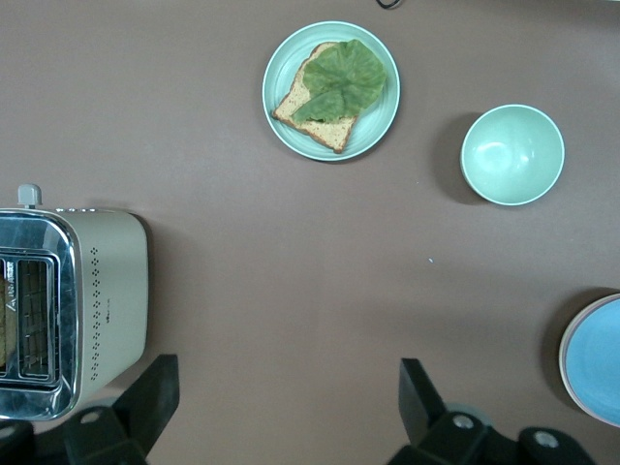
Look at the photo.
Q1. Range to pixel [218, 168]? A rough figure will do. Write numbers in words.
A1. fifty-eight centimetres

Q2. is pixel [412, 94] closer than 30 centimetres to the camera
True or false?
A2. false

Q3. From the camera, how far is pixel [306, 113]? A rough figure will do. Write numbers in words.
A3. fifty-three centimetres

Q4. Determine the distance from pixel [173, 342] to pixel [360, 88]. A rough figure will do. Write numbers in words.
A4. forty-nine centimetres

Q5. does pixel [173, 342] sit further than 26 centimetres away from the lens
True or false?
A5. true

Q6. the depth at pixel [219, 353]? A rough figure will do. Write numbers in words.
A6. sixty centimetres

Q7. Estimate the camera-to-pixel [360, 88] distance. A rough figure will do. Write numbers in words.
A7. fifty-three centimetres

